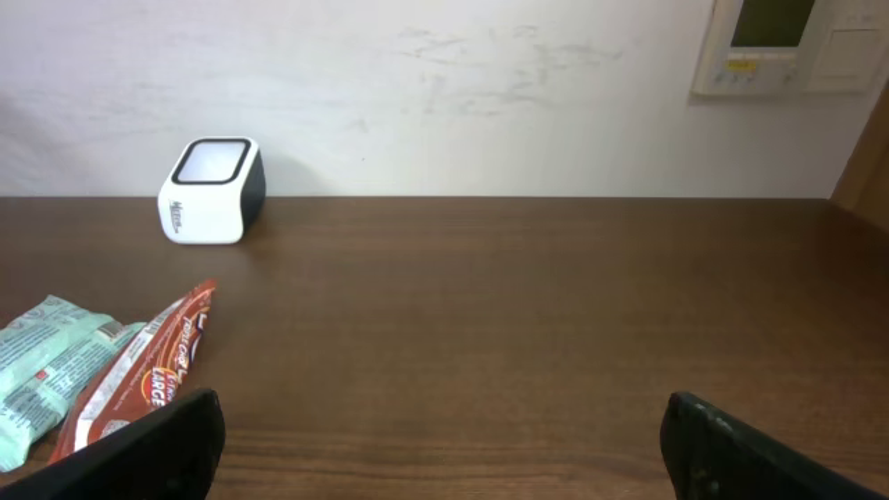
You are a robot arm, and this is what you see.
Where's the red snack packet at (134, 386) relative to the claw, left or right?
left
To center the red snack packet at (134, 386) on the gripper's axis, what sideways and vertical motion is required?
left by 20.6 cm, then down by 13.7 cm
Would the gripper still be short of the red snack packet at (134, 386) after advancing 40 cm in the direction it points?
no
